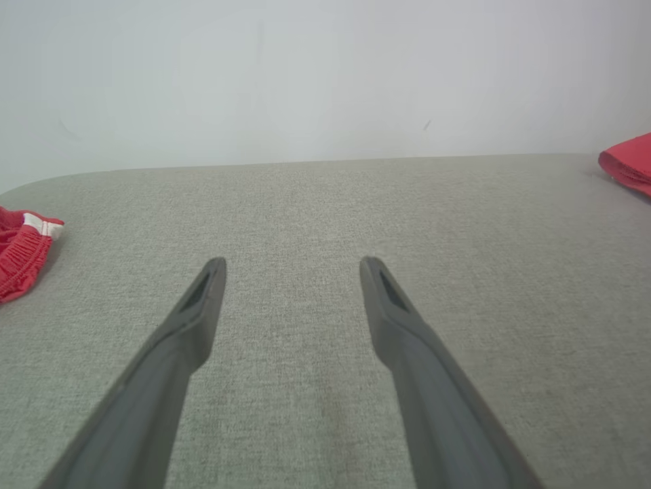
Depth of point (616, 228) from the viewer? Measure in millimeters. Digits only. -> 280
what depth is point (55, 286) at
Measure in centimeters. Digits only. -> 19.7
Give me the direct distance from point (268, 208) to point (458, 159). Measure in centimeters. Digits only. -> 25.7
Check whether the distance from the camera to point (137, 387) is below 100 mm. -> yes
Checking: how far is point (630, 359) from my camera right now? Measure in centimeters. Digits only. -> 18.2
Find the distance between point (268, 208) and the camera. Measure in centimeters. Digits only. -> 28.5
